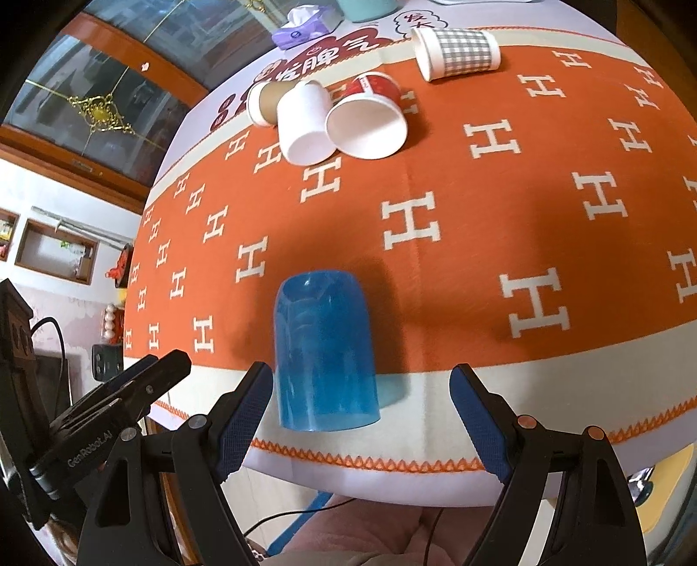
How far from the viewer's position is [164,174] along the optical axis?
1.659ft

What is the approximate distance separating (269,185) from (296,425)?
26.7cm

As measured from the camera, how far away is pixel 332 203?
0.246 meters

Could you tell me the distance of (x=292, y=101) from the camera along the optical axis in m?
0.229

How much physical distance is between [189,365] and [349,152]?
0.230 metres

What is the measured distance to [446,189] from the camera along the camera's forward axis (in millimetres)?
201

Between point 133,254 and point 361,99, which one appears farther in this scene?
point 133,254

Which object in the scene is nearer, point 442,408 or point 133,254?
point 442,408

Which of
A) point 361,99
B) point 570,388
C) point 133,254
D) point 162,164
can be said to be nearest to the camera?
point 570,388

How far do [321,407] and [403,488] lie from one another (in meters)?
0.106

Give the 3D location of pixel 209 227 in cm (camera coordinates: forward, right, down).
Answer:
(33.2, -21.7, -10.3)

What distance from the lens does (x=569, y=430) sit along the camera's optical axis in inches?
5.13

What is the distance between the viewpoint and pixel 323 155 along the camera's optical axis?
24.8 centimetres

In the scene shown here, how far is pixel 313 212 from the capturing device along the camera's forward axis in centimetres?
25.3

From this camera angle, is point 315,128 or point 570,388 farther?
point 315,128

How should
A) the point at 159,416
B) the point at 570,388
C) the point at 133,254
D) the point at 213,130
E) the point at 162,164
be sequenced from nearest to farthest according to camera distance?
1. the point at 570,388
2. the point at 159,416
3. the point at 213,130
4. the point at 133,254
5. the point at 162,164

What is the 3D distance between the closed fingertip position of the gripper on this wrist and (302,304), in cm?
6.4

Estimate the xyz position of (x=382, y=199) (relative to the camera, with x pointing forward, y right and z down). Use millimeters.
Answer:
(224, 20, -88)

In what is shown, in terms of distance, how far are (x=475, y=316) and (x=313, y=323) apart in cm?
11.1

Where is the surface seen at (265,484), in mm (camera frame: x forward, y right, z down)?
(1103, -500, 983)

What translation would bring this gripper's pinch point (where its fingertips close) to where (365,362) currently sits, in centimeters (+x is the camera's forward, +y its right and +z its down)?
(4.0, 0.3, 0.4)

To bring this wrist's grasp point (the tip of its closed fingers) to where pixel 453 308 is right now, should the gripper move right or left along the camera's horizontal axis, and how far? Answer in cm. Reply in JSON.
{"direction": "right", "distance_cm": 6.7}

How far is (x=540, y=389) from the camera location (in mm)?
148

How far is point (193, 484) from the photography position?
4.7 cm

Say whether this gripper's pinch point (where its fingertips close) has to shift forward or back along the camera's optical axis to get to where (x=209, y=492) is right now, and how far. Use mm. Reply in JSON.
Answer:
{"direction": "back", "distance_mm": 83}

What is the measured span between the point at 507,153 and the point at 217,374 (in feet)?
1.239
